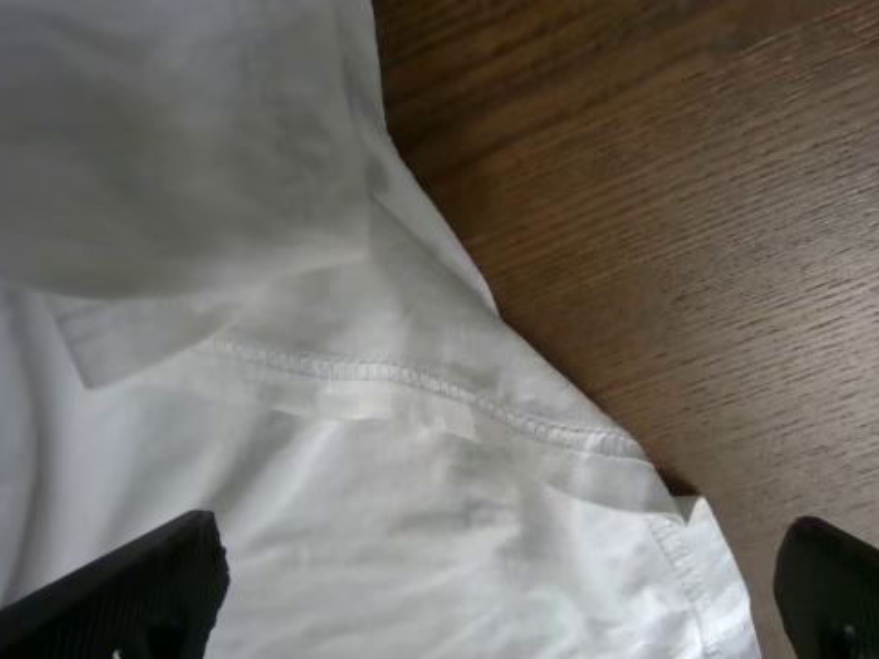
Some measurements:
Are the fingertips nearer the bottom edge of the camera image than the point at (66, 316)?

Yes.

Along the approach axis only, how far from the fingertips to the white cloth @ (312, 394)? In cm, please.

7.5cm from the fingertips.

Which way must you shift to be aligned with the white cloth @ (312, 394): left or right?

Looks like left.

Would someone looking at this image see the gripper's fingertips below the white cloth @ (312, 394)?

Yes.

